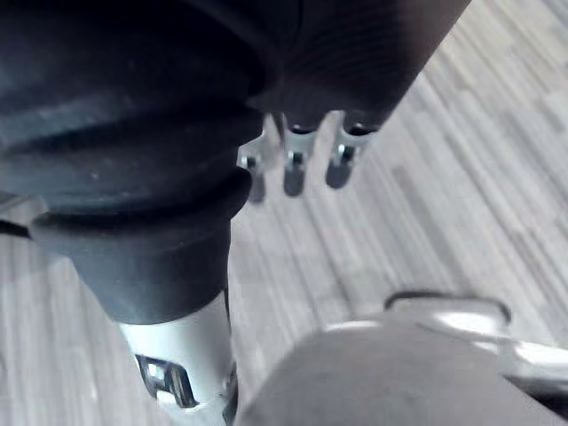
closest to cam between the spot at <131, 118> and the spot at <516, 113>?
The spot at <131, 118>

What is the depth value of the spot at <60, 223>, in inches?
About 2.2 inches

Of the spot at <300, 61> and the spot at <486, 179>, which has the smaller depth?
The spot at <300, 61>

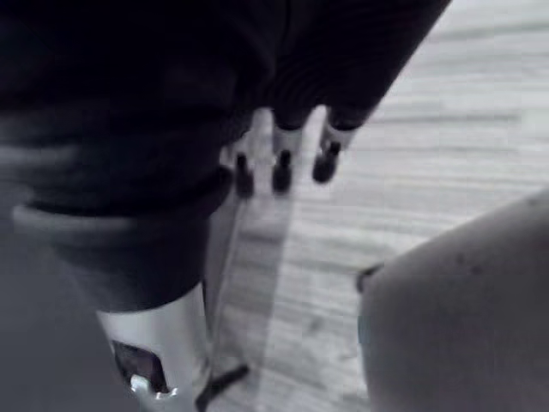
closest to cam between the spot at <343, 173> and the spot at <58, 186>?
The spot at <58, 186>

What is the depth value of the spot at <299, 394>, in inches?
About 22.4 inches

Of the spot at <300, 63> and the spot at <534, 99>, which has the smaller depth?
The spot at <300, 63>

